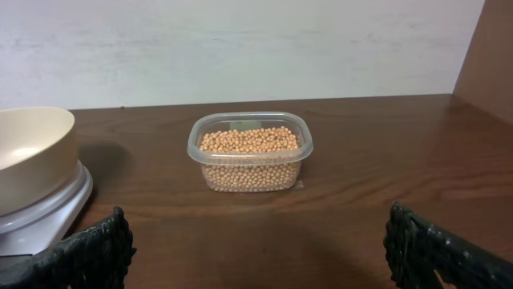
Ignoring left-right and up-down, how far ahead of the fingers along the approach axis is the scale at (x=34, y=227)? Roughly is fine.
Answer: 0.14m forward.
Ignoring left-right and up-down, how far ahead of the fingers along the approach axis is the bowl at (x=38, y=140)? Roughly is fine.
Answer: 0.25m forward.
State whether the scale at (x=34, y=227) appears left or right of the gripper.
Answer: Left, I think.
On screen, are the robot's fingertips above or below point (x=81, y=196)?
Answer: In the photo, the robot's fingertips are below point (x=81, y=196).
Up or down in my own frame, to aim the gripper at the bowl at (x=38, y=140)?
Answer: The gripper should go down.
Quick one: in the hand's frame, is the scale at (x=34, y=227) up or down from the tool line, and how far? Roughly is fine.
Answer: It's 0.13m down.
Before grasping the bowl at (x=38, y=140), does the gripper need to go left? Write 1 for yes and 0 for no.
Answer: 1
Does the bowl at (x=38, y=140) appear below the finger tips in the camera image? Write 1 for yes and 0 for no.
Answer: 0.
